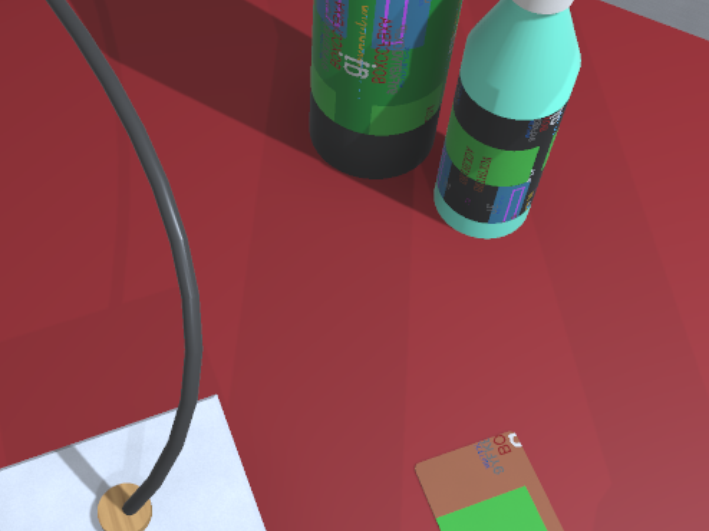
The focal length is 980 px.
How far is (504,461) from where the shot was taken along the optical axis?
1.571ft

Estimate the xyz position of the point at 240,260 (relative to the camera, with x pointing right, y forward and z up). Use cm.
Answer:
(-6.2, 53.1, 0.3)

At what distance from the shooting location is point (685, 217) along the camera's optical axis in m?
0.564

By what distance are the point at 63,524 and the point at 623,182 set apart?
363mm

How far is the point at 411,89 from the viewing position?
50.4 cm

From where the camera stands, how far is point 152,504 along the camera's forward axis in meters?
0.394

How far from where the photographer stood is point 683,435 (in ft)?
1.617

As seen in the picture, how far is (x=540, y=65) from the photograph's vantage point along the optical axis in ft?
1.439

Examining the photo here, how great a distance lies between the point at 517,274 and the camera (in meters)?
0.537

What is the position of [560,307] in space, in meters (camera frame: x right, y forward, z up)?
(0.110, 0.527, -0.022)

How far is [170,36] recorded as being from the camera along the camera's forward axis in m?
0.616

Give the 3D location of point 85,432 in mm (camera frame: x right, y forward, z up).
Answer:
(-130, 474, -80)

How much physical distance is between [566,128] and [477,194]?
11.2 centimetres

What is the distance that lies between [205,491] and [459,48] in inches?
13.75

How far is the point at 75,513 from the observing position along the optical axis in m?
0.390
